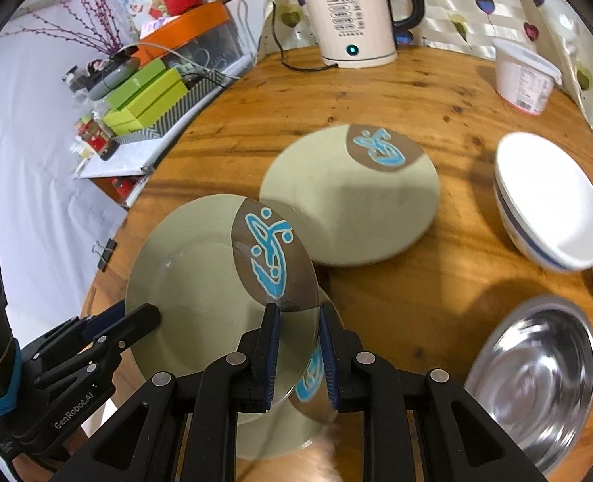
Operator: depth check: the surface at 474,84 vs the beige plate at 201,264, which is farther
Tell me briefly.
Robot: the surface at 474,84
Operator: depth check: the surface at 333,371 vs the surface at 309,302, which is farther
Tell me briefly.
Robot: the surface at 309,302
Operator: depth check: the surface at 190,352 vs the surface at 414,216, which is farther
Tell me briefly.
Robot: the surface at 414,216
Operator: depth check: the surface at 348,431 vs the surface at 355,150, which is farther
Tell me briefly.
Robot: the surface at 355,150
